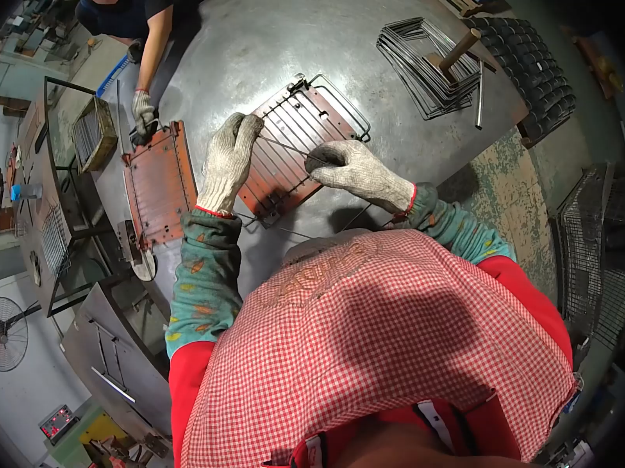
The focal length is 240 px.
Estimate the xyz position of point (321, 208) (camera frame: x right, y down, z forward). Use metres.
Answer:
(0.022, -0.059, 0.560)

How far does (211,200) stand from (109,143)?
24.74 inches

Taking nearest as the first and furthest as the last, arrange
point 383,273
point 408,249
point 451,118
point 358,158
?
point 383,273 → point 408,249 → point 358,158 → point 451,118

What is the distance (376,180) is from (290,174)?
283 millimetres

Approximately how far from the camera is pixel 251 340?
0.200 meters

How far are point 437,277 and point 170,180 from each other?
63.1cm

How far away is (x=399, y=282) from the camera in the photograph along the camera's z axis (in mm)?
195

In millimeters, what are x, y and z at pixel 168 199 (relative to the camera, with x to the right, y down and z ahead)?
(-383, -94, 556)

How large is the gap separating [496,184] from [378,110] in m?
1.156

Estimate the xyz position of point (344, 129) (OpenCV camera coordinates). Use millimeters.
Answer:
(75, -239, 511)

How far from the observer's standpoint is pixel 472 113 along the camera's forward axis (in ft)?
1.617

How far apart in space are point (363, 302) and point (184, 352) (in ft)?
0.713

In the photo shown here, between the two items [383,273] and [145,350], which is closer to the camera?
[383,273]

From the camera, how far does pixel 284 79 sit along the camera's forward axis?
51.2 cm

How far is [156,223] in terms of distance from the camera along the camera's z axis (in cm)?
56.8

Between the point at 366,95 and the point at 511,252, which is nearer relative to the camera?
the point at 511,252

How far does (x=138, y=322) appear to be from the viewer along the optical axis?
144.9 cm

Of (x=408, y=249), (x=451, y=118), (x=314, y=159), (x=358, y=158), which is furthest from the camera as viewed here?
(x=451, y=118)

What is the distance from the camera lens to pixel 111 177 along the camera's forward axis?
0.573 meters

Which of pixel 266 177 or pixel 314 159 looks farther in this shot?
pixel 266 177

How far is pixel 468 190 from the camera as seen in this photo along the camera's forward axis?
3.854 feet

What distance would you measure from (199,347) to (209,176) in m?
0.219

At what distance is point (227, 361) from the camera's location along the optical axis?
0.192 m
